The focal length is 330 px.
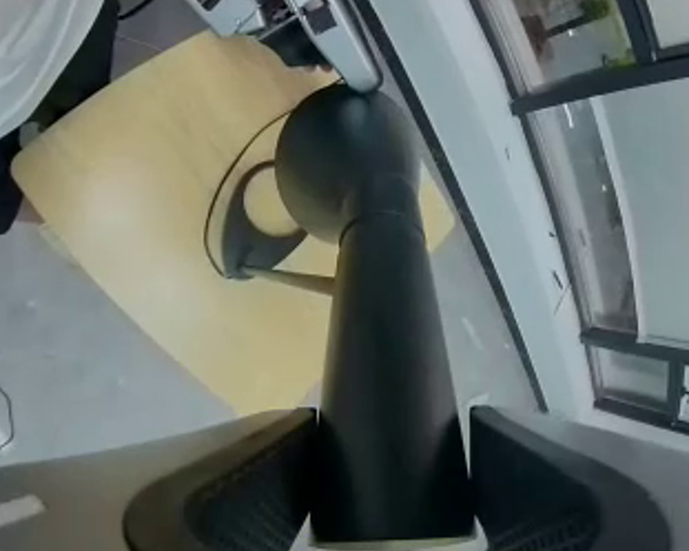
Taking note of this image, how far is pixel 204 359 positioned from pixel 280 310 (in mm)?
150

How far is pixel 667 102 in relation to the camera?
0.849 metres

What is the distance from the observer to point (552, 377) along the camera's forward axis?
209.7cm

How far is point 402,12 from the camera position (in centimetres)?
122.9

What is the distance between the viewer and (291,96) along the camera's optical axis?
54.9cm

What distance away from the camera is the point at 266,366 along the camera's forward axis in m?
0.588

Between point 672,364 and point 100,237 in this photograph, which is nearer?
point 100,237

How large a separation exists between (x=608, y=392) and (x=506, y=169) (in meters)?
2.280

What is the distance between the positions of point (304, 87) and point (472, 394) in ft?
6.733

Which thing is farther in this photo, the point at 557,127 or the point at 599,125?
the point at 557,127

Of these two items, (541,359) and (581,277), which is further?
(541,359)

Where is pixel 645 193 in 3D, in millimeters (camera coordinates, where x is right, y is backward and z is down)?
(1402, -1161, -368)

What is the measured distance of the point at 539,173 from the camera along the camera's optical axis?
1518 millimetres

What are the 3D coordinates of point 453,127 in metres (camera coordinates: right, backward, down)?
(0.510, -1.448, -0.714)

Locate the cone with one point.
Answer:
[379,308]

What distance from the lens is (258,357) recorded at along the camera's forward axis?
1.898 feet

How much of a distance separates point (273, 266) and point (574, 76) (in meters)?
1.494

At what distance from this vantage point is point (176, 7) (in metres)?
1.041
